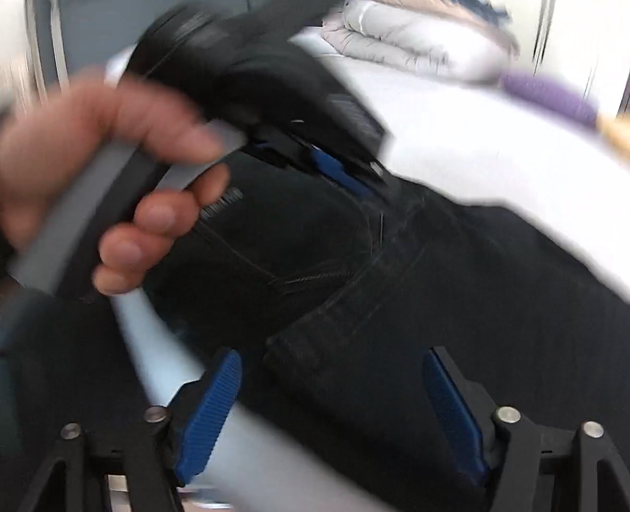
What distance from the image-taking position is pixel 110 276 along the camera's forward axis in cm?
11.3

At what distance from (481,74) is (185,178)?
123.2cm

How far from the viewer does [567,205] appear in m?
0.380

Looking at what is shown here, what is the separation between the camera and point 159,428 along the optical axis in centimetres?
7.5

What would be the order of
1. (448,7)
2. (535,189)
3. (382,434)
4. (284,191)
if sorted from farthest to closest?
(448,7), (535,189), (284,191), (382,434)

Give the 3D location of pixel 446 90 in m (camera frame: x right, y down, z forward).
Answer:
(0.425, -0.547, 0.871)

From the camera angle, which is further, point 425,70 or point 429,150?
point 425,70

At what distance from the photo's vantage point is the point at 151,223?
11.1 centimetres

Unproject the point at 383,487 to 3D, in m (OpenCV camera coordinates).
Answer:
(0.036, 0.127, 0.136)

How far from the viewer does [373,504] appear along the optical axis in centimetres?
13.0

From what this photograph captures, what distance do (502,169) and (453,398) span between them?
0.490 meters

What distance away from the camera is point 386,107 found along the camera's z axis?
65.1cm

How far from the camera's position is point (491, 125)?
0.634 m

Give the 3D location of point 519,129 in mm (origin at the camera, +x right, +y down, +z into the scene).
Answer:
(525, -333, 647)

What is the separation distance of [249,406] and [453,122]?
67.8cm

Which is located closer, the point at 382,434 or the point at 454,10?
the point at 382,434

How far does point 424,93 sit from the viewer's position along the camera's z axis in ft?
2.640

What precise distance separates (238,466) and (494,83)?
1.370 metres

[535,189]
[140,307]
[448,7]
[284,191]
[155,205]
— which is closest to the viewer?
[155,205]

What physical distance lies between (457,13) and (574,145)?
61.0 centimetres

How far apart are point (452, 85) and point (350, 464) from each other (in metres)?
1.100

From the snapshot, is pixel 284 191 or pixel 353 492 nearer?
pixel 353 492

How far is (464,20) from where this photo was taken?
2.650 ft
